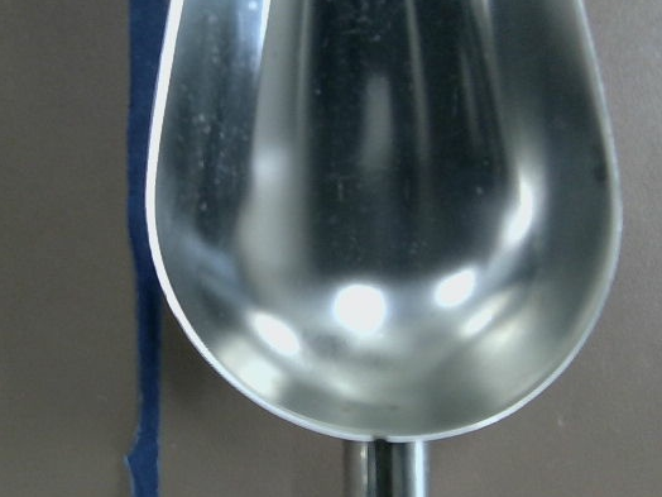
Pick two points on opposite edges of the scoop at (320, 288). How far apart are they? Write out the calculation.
Actual size ≈ 12.2 cm
Edges: (163, 288), (608, 288)
Apparent size = 608 - 163 = 445 px
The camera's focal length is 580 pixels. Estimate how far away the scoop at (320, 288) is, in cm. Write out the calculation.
Distance from the camera = focal length * actual size / apparent size = 580 * 12.2 / 445 = 15.9 cm
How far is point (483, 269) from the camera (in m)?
0.156
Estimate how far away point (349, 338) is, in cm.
15.1
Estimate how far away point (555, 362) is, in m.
0.160
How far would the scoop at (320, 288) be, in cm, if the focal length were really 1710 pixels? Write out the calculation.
Distance from the camera = focal length * actual size / apparent size = 1710 * 12.2 / 445 = 46.9 cm
